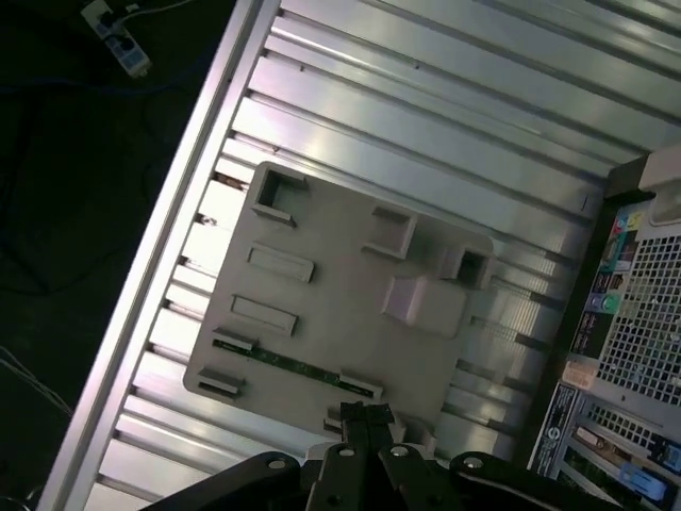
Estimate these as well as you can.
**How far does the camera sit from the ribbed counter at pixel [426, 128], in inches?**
14.8 in.

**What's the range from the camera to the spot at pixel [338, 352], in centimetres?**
35.9 cm.

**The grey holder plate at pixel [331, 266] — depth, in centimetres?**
36.1 cm.

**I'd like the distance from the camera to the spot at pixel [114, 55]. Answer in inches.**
46.0 in.

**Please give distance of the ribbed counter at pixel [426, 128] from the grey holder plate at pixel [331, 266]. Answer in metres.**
0.150 m.

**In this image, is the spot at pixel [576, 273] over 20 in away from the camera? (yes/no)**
No.

